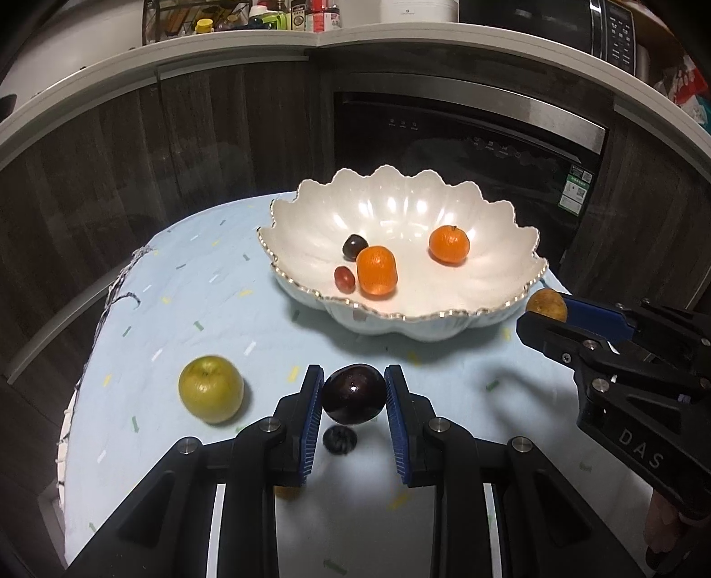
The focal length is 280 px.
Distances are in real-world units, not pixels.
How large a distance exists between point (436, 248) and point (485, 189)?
28.8 centimetres

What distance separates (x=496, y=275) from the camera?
0.872 feet

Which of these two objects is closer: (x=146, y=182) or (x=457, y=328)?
(x=457, y=328)

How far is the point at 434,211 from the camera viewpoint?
1.154ft

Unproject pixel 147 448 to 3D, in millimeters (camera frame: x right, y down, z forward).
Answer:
(-159, 119, 139)

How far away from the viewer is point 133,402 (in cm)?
16.5

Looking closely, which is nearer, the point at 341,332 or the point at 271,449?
the point at 271,449

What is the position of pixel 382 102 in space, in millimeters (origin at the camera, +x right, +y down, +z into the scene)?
(60, -405, 498)

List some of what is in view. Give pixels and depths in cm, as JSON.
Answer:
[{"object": "green apple", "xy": [211, 389], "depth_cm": 15.0}, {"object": "dark plum", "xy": [353, 394], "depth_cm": 9.8}, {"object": "small dark berry", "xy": [340, 440], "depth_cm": 15.4}, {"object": "light blue tablecloth", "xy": [177, 284], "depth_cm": 27.7}, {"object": "red grape", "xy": [344, 279], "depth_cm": 25.8}]

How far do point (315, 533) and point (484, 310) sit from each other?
18.2 cm

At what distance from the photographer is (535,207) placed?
0.417 m

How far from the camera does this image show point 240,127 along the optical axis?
0.474m

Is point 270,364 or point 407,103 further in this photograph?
point 407,103

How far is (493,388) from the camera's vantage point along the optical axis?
191mm

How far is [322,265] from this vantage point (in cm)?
29.3

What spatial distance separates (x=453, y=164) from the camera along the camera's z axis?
0.487 m

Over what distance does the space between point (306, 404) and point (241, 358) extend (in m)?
0.151

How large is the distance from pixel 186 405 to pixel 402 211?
0.330 metres
